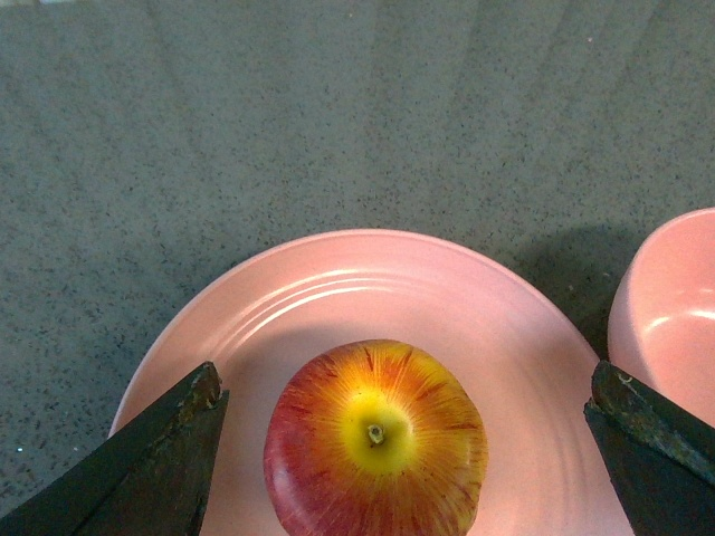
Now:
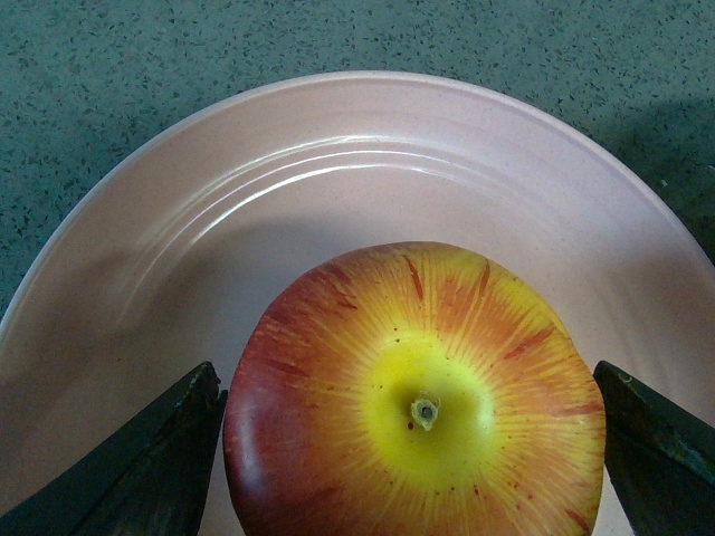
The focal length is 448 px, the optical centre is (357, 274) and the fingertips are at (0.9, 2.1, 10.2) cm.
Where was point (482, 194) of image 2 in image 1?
[434, 304]
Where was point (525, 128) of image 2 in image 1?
[458, 260]
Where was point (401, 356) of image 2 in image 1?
[363, 402]
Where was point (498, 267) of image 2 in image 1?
[419, 351]
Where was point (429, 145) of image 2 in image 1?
[395, 273]
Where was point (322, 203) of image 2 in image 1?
[324, 316]
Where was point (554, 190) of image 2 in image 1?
[483, 299]
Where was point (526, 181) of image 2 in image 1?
[464, 294]
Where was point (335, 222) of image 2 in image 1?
[332, 328]
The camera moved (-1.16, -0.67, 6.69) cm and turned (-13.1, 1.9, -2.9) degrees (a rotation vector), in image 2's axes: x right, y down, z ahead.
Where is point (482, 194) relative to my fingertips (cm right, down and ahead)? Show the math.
Match in image 1: (434, 304)
Lens distortion: small
Corrected for the turn = (434, 304) rotated by (13.1, -1.9, 2.9) degrees = (420, 205)
Disparity in x = 420 - 482 = -62 px
Pixels from centre = 420 - 357 = 63 px
Depth = (focal length * move right - pixels from centre * move ahead) / disparity = (448 * (-1.16) - 63 * 6.69) / (-62) = (-519.68 - 421.47) / (-62) = -941.15 / (-62) = 15.2 cm
Right of the camera = (x - centre x) * depth / focal length = (482 - 357) * 15.2 / 448 = 4.2 cm
Down from the camera = (y - centre y) * depth / focal length = (194 - 274) * 15.2 / 448 = -2.7 cm
From the fingertips = (right, down, depth) - fingertips = (4.2, -2.7, 15.2) - (0.9, 2.1, 10.2) = (3.3, -4.8, 5.0) cm
Is that point where the fingertips would close? no
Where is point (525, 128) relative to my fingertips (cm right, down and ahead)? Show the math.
Match in image 1: (458, 260)
Lens distortion: small
Corrected for the turn = (458, 260) rotated by (13.1, -1.9, 2.9) degrees = (449, 160)
Disparity in x = 449 - 525 = -76 px
Pixels from centre = 449 - 357 = 92 px
Depth = (focal length * move right - pixels from centre * move ahead) / disparity = (448 * (-1.16) - 92 * 6.69) / (-76) = (-519.68 - 615.48) / (-76) = -1135.16 / (-76) = 14.9 cm
Right of the camera = (x - centre x) * depth / focal length = (525 - 357) * 14.9 / 448 = 5.6 cm
Down from the camera = (y - centre y) * depth / focal length = (128 - 274) * 14.9 / 448 = -4.9 cm
From the fingertips = (right, down, depth) - fingertips = (5.6, -4.9, 14.9) - (0.9, 2.1, 10.2) = (4.7, -7.0, 4.7) cm
Is that point where the fingertips would close? no
